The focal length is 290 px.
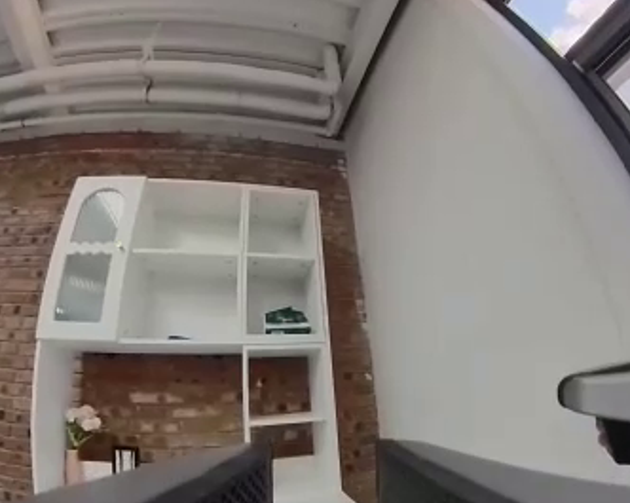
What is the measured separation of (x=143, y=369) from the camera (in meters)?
1.043

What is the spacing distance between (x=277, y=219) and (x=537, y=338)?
116.0cm

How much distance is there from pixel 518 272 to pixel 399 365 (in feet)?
2.091

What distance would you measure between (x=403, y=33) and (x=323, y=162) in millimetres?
884

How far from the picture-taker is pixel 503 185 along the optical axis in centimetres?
72.0

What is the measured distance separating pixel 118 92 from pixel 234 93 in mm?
638

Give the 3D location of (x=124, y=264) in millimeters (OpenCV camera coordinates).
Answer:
(-668, 30, 908)

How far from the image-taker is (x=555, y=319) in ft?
1.714

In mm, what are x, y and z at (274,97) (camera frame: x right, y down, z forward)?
(-230, -872, 1553)

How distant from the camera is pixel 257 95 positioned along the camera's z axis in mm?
1524

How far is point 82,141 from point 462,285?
218.7cm

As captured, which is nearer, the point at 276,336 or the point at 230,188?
the point at 276,336

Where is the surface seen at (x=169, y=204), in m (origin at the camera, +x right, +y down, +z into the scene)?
(-0.655, -0.227, 1.237)

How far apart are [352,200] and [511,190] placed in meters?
1.104

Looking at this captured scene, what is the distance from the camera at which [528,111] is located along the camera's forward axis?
639 millimetres

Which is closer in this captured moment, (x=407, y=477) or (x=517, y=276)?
(x=407, y=477)

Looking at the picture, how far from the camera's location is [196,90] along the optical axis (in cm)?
144.0

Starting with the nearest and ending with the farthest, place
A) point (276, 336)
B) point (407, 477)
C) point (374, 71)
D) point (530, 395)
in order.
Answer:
point (407, 477), point (530, 395), point (276, 336), point (374, 71)

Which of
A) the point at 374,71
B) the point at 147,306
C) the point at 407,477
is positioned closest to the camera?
the point at 407,477

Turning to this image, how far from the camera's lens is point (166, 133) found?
1.670 m

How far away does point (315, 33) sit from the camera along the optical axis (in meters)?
1.561

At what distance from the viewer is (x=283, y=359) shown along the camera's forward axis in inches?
47.77

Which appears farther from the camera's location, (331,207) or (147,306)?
(331,207)
